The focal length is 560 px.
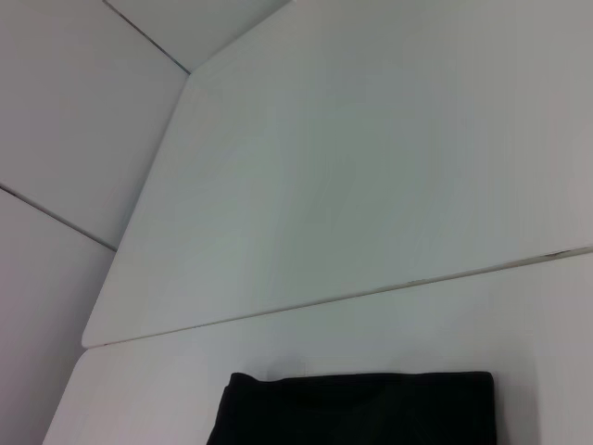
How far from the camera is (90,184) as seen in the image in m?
0.92

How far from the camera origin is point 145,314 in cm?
73.5

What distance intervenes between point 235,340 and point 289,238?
0.12 meters

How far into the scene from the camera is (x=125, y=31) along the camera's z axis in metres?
1.01

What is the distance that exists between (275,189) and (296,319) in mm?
198

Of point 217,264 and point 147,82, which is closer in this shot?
point 217,264

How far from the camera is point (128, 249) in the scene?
2.890 feet

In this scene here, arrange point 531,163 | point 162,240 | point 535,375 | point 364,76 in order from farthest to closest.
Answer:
point 162,240 → point 364,76 → point 531,163 → point 535,375

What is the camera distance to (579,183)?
1.303ft

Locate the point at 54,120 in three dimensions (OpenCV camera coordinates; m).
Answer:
(-0.390, -0.164, 0.892)

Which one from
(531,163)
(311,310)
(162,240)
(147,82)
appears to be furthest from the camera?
(147,82)

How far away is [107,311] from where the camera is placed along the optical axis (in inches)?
32.24

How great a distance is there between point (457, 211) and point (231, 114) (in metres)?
0.51

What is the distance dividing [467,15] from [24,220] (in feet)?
2.18

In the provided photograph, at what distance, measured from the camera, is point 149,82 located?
3.409ft

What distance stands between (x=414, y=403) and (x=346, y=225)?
0.20 metres

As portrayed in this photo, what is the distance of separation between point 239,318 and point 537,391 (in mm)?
322

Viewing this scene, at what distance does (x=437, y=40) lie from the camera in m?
0.60

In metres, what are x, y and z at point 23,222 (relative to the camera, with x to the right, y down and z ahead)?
(-0.409, -0.003, 0.833)

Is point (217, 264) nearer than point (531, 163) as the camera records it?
No

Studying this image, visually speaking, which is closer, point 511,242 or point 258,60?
point 511,242

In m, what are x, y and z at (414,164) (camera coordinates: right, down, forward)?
(0.105, -0.056, 0.523)

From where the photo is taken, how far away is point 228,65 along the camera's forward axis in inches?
38.88
